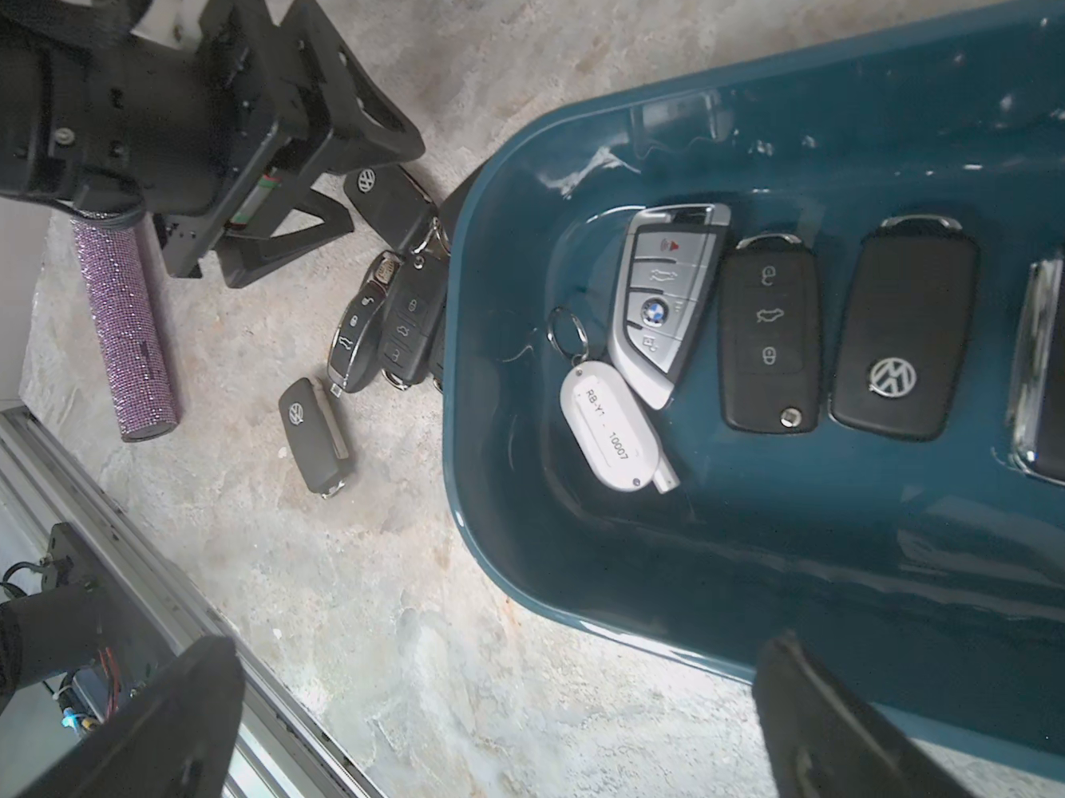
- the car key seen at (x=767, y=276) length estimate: 2.7 inches.
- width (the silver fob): 1.4 inches.
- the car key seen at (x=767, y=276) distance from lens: 7.8 inches.
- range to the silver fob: 8.5 inches.
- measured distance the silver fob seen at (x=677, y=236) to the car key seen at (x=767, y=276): 1.5 inches.
